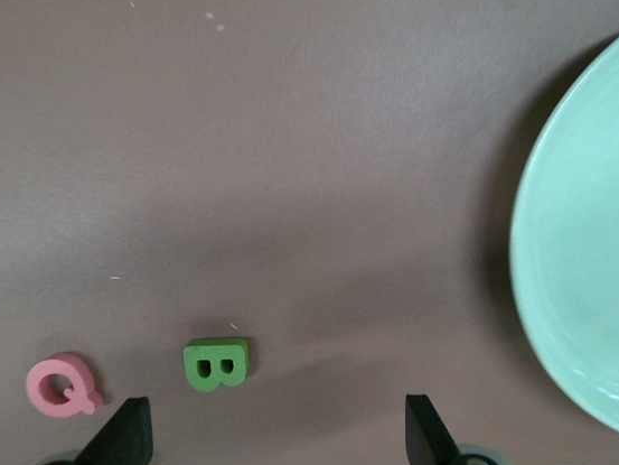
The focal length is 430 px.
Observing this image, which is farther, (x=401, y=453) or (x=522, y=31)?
(x=401, y=453)

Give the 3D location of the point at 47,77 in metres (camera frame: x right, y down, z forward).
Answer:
(-0.124, -0.073, 0.204)

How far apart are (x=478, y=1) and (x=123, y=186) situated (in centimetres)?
18.4

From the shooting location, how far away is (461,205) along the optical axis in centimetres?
20.4

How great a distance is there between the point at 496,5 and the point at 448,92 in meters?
0.041

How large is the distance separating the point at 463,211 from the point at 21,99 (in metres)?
0.217

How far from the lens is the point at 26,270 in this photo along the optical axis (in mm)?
219

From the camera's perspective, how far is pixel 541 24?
0.631 feet

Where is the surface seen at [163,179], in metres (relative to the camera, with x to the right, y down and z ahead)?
(-0.070, -0.025, 0.209)

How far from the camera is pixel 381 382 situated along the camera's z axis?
0.220 m

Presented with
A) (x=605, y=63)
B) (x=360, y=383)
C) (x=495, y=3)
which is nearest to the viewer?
(x=605, y=63)

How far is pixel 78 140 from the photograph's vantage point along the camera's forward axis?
0.208m

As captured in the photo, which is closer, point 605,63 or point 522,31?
point 605,63

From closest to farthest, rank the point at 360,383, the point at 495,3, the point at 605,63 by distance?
the point at 605,63
the point at 495,3
the point at 360,383

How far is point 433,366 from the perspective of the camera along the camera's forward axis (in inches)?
8.54

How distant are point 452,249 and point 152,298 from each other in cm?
15.1

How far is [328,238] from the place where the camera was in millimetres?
210

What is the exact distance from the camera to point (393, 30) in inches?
7.69

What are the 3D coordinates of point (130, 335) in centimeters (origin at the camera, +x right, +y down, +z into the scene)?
(-9.3, 5.4, 22.2)

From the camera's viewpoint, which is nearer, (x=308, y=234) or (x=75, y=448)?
(x=308, y=234)

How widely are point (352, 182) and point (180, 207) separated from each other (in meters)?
0.084

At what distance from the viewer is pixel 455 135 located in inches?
7.88
